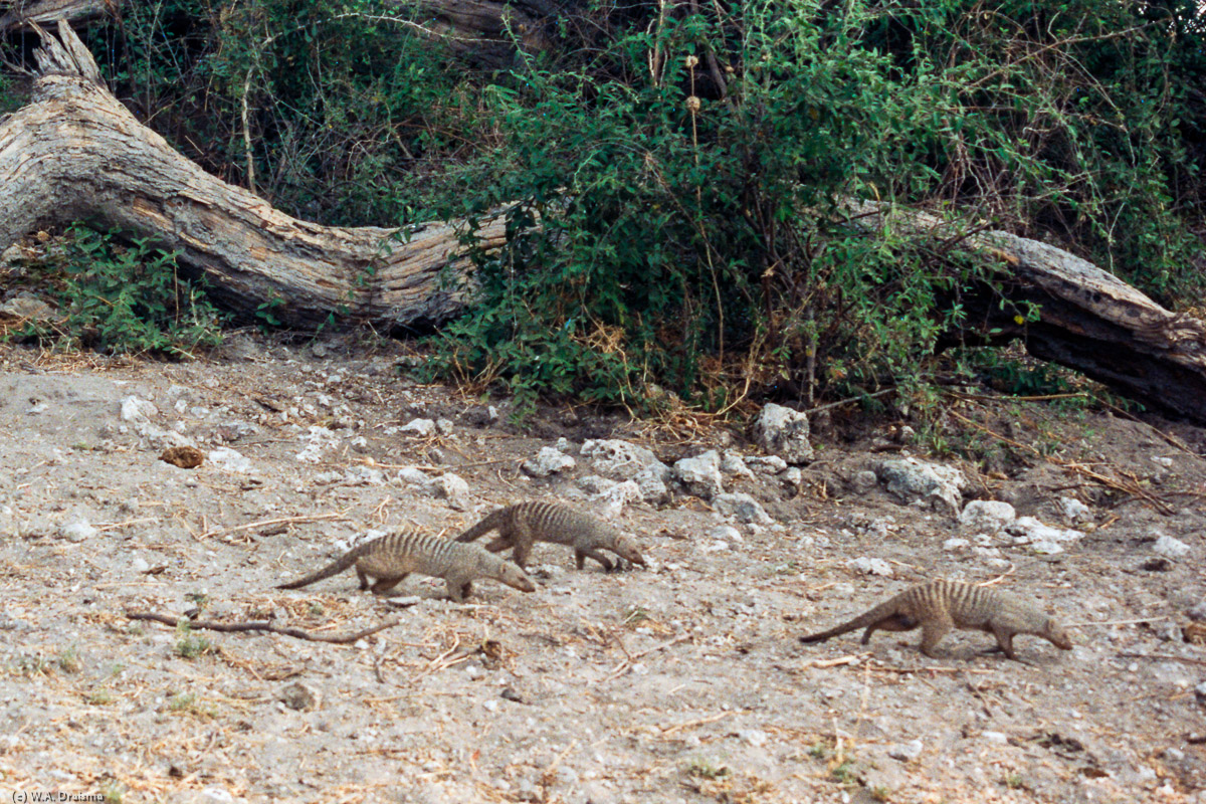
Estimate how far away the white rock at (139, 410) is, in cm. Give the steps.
Edge pixels: (120, 409), (157, 409)
True size ≈ 18.7 cm
Apparent size = 157 − 120 = 37 px
Focal length ≈ 2200 px
Depth = focal length × true size ÷ apparent size = 2200 × 18.7 ÷ 37 = 1111.9 cm
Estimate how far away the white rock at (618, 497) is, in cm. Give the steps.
Edge pixels: (601, 511), (639, 486)
True size ≈ 21.7 cm
Apparent size = √((639 − 601)² + (511 − 486)²) = 45 px
Depth = focal length × true size ÷ apparent size = 2200 × 21.7 ÷ 45 = 1060.9 cm
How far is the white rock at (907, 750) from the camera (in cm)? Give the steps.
Edge pixels: (888, 755), (923, 747)
True size ≈ 9.9 cm
Apparent size = √((923 − 888)² + (755 − 747)²) = 36 px
Depth = focal length × true size ÷ apparent size = 2200 × 9.9 ÷ 36 = 605.0 cm
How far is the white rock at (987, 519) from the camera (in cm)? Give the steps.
Edge pixels: (960, 515), (1015, 518)
True size ≈ 26.7 cm
Apparent size = √((1015 − 960)² + (518 − 515)²) = 55 px
Depth = focal length × true size ÷ apparent size = 2200 × 26.7 ÷ 55 = 1068.0 cm
